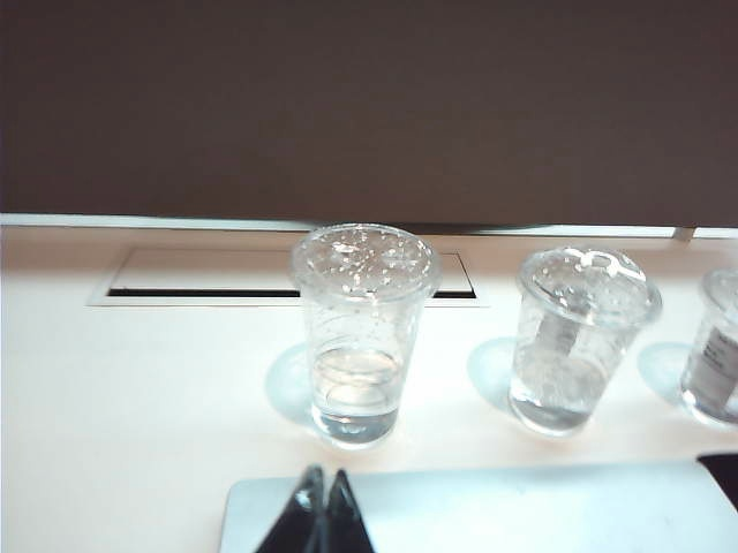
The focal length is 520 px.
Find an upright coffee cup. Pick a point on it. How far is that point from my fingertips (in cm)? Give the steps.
Where the fingertips would meet: pixel (327, 487), depth ≈ 9.5 cm
Upright coffee cup: pixel (361, 335), depth ≈ 32.1 cm
Forward = object depth − fingertip depth = 32.1 − 9.5 = 22.6 cm
Right of the fingertips ≈ -0.1 cm
Down from the fingertips ≈ -0.2 cm
Distance = √(forward² + right² + down²) = √(22.6² + (-0.1)² + (-0.2)²) = 22.6 cm
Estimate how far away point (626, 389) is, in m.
0.47
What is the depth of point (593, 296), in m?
0.36
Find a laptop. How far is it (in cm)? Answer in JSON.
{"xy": [484, 514], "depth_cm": 32.8}
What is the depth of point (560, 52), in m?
0.55
